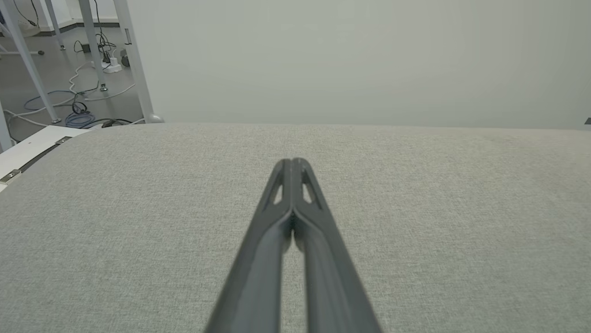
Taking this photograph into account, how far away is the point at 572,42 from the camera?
60.7 cm

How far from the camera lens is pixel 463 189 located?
33.8 cm

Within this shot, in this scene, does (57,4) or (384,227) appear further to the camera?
(57,4)

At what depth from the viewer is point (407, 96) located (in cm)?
68.4

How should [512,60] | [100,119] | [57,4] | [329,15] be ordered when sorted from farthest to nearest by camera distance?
[57,4]
[100,119]
[512,60]
[329,15]

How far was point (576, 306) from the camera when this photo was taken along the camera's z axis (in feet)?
0.769

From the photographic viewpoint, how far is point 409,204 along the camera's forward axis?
31.2cm

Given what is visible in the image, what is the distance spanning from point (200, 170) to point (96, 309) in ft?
0.574

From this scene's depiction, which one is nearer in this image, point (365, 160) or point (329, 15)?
point (365, 160)

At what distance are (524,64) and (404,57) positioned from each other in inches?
11.01

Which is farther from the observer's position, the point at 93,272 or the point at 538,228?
the point at 538,228

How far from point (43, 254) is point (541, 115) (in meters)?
1.004

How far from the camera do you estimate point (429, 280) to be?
0.245m

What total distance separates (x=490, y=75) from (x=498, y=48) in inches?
2.47

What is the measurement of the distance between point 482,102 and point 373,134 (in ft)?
1.419

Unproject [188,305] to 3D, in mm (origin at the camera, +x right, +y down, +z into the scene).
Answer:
(-83, 108, 219)

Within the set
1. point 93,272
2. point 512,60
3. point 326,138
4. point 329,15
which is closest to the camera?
point 93,272

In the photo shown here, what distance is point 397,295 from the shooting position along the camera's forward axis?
23.4cm

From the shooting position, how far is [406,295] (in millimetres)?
234

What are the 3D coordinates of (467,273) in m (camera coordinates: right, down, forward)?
(0.148, 0.091, 0.252)

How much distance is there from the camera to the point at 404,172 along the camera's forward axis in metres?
0.358

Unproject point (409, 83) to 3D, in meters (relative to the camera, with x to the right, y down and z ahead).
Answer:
(0.267, -0.196, 0.665)

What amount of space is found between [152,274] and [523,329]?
0.295 m
